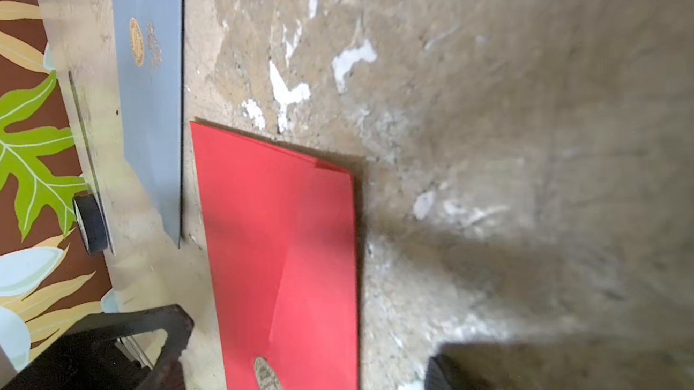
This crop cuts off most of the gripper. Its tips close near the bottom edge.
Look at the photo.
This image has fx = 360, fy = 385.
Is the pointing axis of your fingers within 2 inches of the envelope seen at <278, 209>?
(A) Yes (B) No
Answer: (A)
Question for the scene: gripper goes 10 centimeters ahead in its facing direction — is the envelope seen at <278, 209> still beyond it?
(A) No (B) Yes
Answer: (A)
